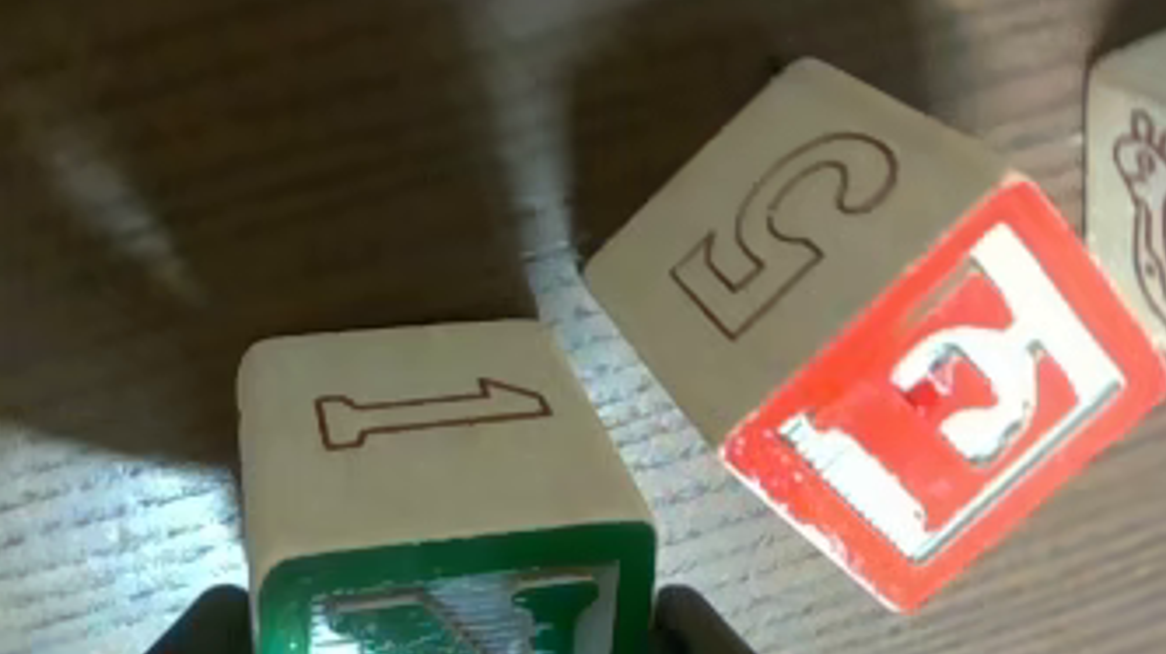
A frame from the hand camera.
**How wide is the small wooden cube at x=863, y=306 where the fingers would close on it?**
My estimate is 29 millimetres.

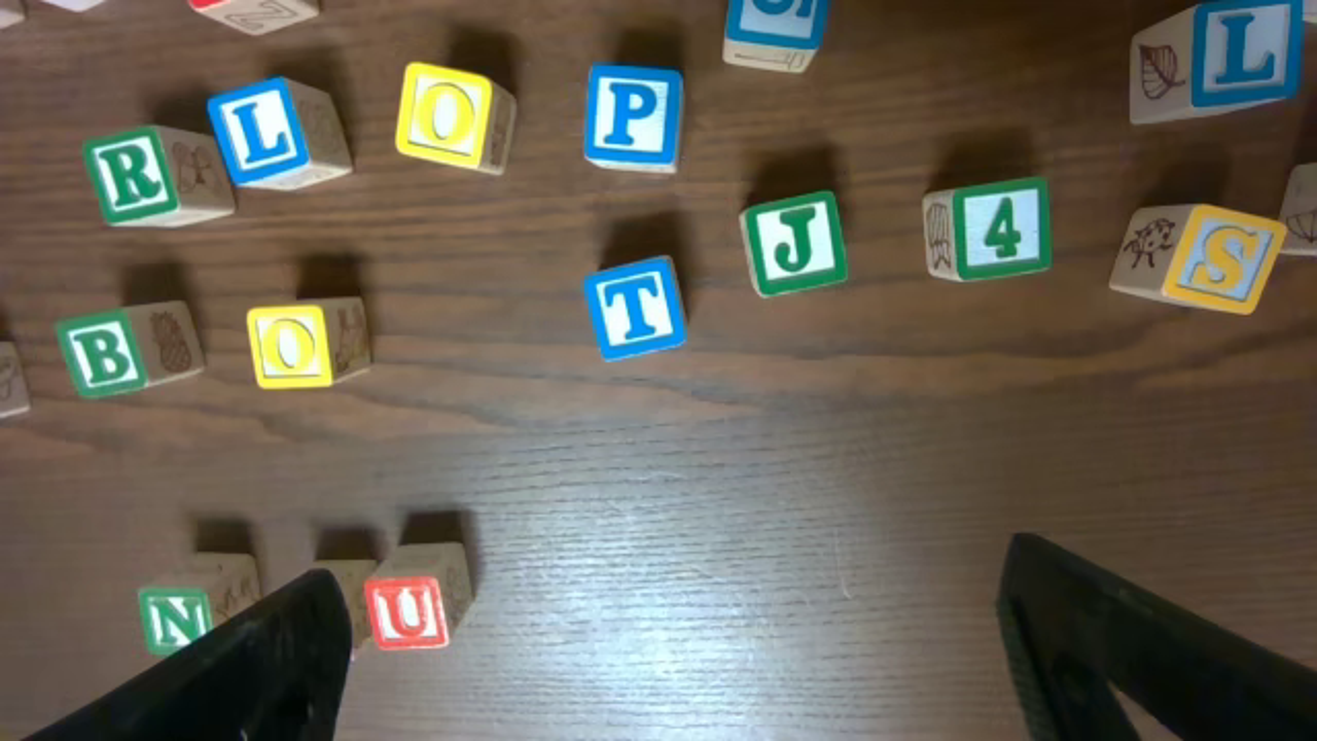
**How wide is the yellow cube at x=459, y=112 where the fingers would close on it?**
My estimate is 37 millimetres.

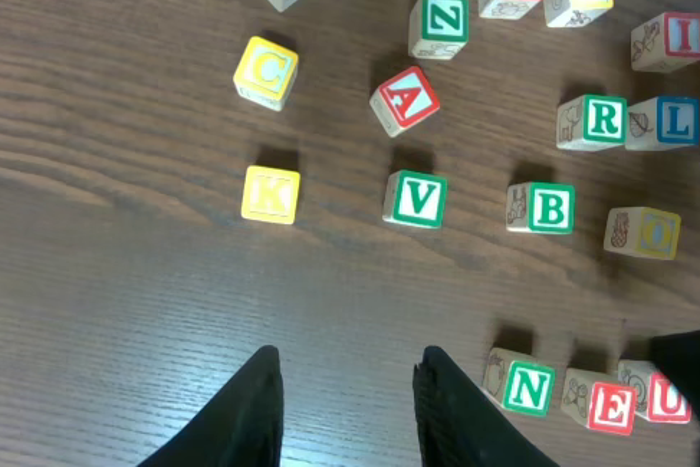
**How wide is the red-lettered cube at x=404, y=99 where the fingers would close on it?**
My estimate is 36 millimetres.

